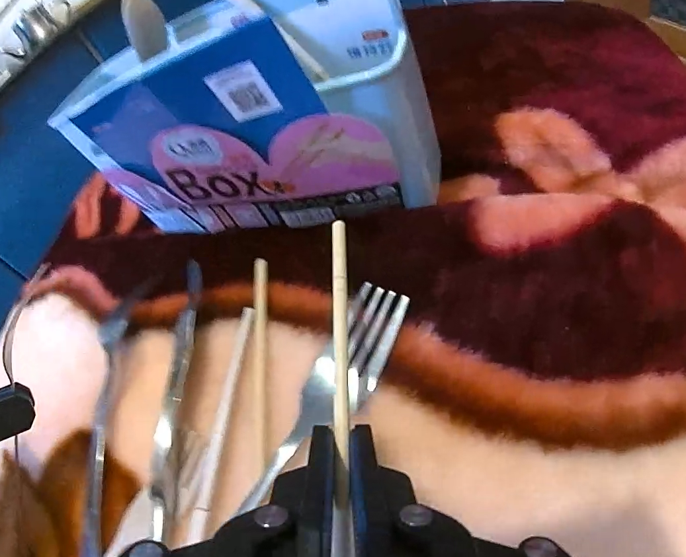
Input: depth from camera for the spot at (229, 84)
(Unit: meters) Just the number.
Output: 0.130
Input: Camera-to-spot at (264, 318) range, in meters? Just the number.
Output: 0.173
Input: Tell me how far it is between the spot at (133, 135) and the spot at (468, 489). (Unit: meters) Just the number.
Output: 0.193
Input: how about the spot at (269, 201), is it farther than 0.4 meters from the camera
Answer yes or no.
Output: no
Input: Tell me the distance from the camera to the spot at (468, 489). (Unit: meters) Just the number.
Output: 0.107
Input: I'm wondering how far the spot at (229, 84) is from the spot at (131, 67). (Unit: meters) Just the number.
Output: 0.135
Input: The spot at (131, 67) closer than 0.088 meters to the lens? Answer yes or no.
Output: no
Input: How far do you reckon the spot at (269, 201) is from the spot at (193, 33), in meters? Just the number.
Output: 0.107
